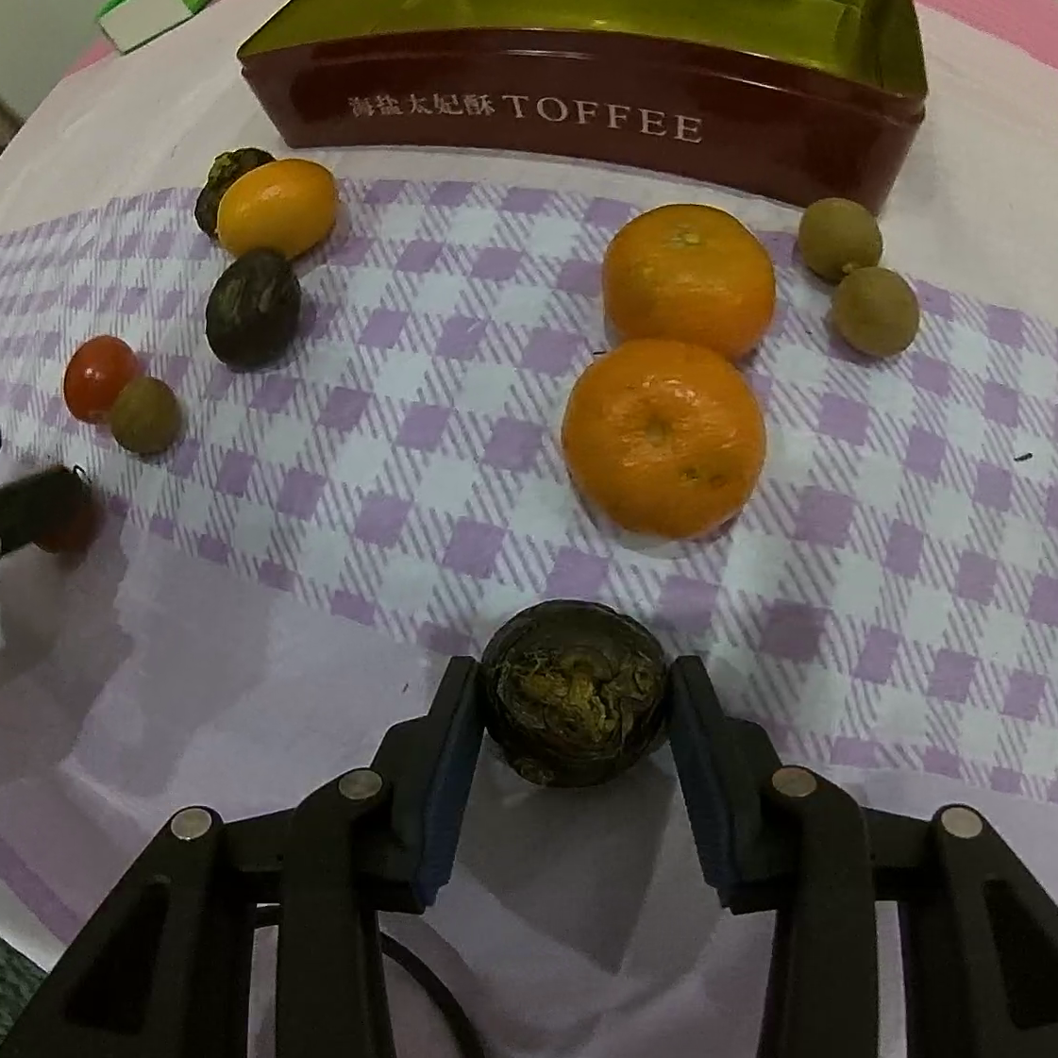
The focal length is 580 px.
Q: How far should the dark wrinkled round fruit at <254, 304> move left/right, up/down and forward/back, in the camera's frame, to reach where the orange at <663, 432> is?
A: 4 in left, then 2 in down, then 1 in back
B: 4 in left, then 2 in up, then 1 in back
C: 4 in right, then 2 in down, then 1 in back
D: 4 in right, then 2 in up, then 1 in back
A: C: 4 in right, then 2 in down, then 1 in back
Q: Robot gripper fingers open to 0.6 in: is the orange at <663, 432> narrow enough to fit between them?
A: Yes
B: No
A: B: No
